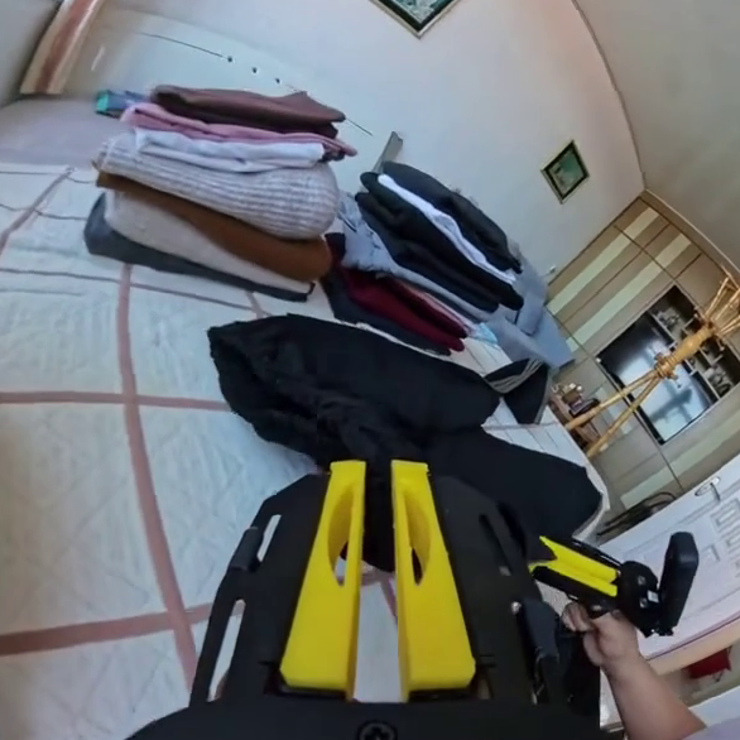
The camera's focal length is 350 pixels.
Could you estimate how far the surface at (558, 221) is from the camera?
~163.5 inches.
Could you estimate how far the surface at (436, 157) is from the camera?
~116.4 inches.
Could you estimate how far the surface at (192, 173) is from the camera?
~18.3 inches.
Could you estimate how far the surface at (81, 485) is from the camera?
~9.4 inches.
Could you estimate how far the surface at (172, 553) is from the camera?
~9.6 inches.
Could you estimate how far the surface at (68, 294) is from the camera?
~15.4 inches.
